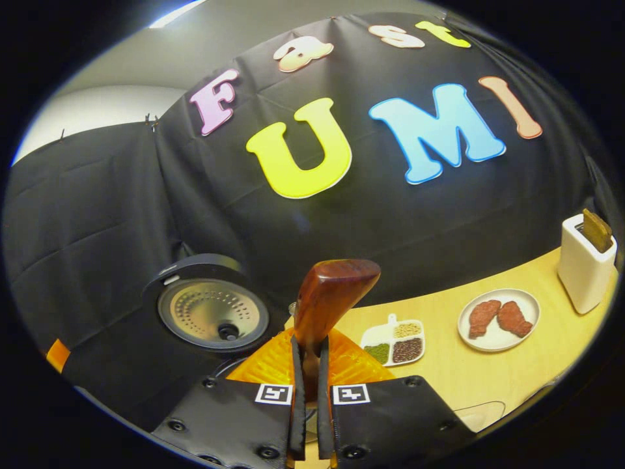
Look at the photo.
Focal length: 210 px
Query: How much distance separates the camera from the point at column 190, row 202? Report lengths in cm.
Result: About 83 centimetres
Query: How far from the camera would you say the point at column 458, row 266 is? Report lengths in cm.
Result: About 52 centimetres
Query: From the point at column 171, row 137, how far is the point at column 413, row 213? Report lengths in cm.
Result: About 113 centimetres
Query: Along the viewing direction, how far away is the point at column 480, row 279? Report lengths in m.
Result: About 0.49 metres
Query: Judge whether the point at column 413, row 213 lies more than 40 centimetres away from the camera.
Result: Yes
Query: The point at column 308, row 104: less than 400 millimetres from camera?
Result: No
